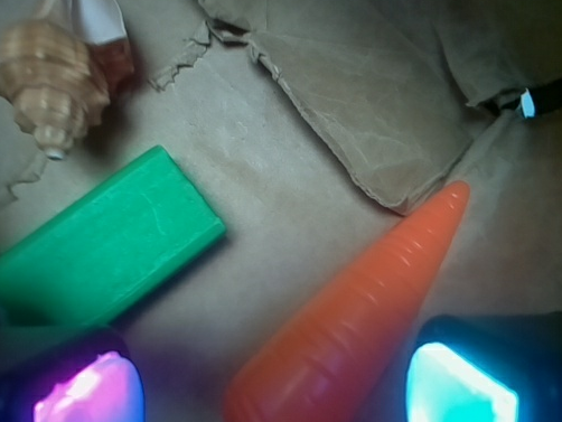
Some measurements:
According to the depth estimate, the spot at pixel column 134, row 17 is 116 mm from the camera.
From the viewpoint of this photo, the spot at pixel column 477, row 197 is 113 mm away.
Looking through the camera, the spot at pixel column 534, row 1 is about 97 mm away.
